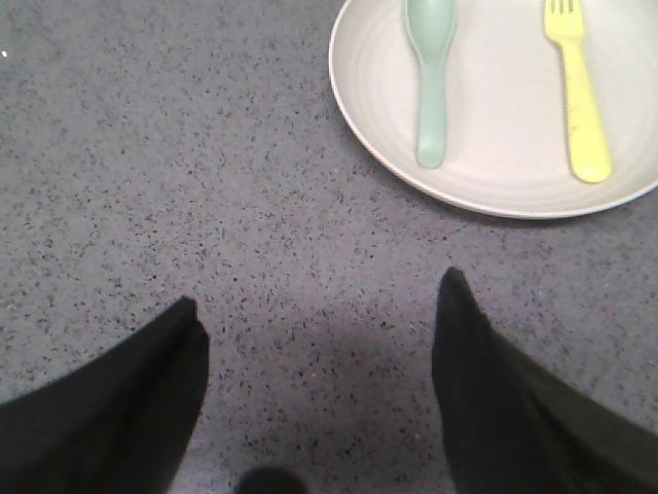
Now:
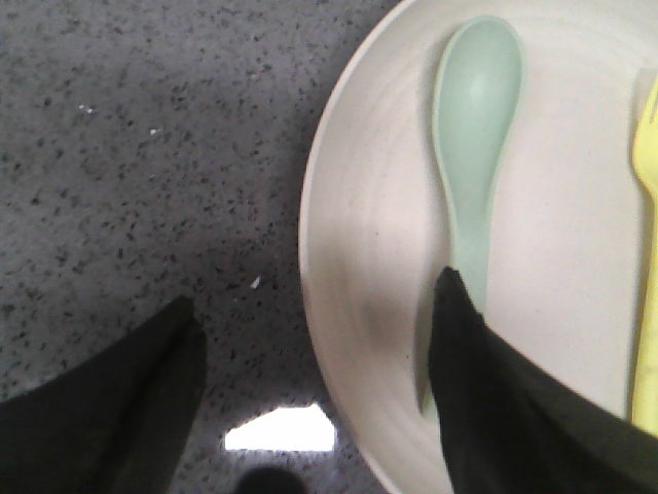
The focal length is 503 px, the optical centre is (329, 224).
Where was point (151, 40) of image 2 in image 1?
[259, 18]
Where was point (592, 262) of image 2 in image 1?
[524, 79]
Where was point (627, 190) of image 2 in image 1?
[542, 40]
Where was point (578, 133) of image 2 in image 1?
[502, 17]
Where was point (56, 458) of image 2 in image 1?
on the gripper
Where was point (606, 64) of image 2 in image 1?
out of view
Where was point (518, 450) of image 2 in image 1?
on the gripper
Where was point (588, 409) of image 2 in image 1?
on the gripper
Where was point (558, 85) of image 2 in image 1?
out of view
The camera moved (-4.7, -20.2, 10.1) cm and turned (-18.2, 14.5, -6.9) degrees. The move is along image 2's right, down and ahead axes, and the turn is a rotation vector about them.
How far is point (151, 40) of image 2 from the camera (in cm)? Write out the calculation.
In image 1: (259, 18)
Lens distortion: small
Corrected for the turn = (259, 18) rotated by (18.2, -14.5, 6.9) degrees = (133, -252)
Disparity in y = -252 − 40 = -292 px
Pixels from centre = -252 − 224 = -476 px
Depth = (focal length × move down − pixels from centre × move ahead) ÷ disparity = (503 × (-20.2) − (-476) × 10.1) ÷ (-292) = (-10160.6 − (-4807.6)) ÷ (-292) = -5353 ÷ (-292) = 18.3 cm
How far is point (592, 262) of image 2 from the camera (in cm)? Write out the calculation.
In image 1: (524, 79)
Lens distortion: small
Corrected for the turn = (524, 79) rotated by (18.2, -14.5, 6.9) degrees = (432, -79)
Disparity in y = -79 − 262 = -341 px
Pixels from centre = -79 − 224 = -303 px
Depth = (focal length × move down − pixels from centre × move ahead) ÷ disparity = (503 × (-20.2) − (-303) × 10.1) ÷ (-341) = (-10160.6 − (-3060.3)) ÷ (-341) = -7100.3 ÷ (-341) = 20.8 cm
